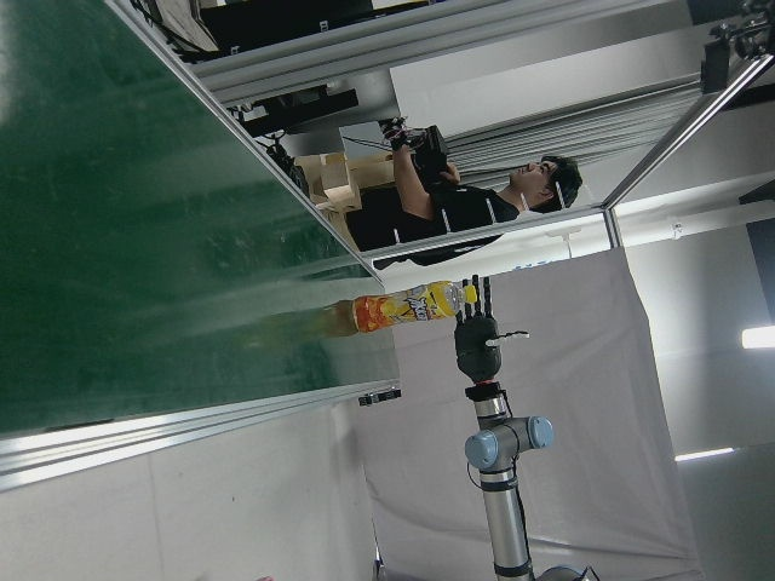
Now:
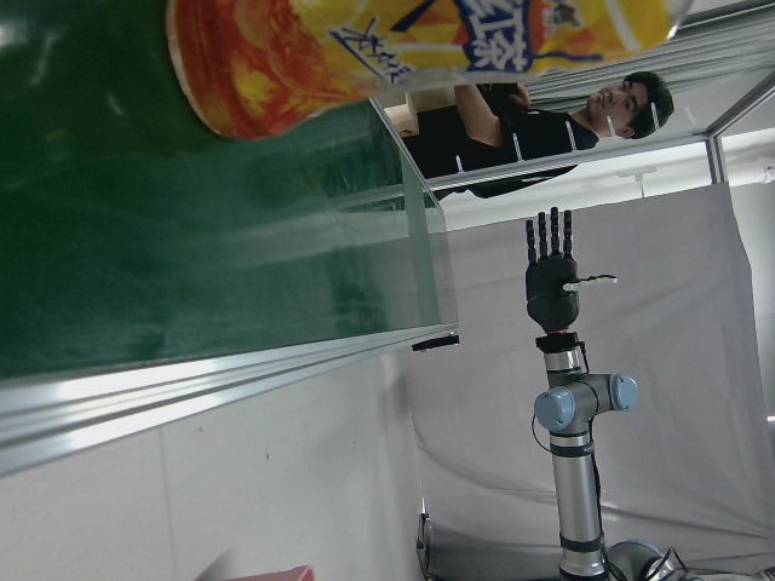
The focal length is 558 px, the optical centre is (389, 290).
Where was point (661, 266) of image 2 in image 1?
[574, 321]
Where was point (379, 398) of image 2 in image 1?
[331, 451]
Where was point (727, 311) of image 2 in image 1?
[631, 357]
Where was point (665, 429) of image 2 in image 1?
[588, 465]
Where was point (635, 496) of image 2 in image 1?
[566, 529]
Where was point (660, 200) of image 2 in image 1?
[569, 263]
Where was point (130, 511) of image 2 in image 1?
[132, 535]
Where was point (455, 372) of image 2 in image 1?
[401, 424]
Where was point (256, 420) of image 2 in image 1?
[223, 468]
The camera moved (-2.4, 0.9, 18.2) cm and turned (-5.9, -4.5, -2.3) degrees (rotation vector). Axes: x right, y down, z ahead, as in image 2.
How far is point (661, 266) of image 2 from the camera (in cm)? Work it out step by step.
Match in image 1: (574, 321)
Lens distortion: small
Without the rotation = (574, 321) rotated by (5.9, 4.5, 2.3) degrees = (624, 272)
Disparity in x = 624 - 661 = -37 px
Pixels from centre = 624 - 389 = 235 px
Depth = (focal length × move right - pixels from centre × move ahead) / disparity = (558 × (-2.4) - 235 × 18.2) / (-37) = (-1339.2 - 4277) / (-37) = -5616.2 / (-37) = 151.8 cm
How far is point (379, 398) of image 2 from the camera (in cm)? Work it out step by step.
Match in image 1: (331, 451)
Lens distortion: small
Without the rotation = (331, 451) rotated by (5.9, 4.5, 2.3) degrees = (371, 388)
Disparity in y = 388 - 398 = -10 px
Pixels from centre = 388 - 290 = 98 px
Depth = (focal length × move down - pixels from centre × move ahead) / disparity = (558 × 0.9 - 98 × 18.2) / (-10) = (502.2 - 1783.6) / (-10) = -1281.4 / (-10) = 128.1 cm
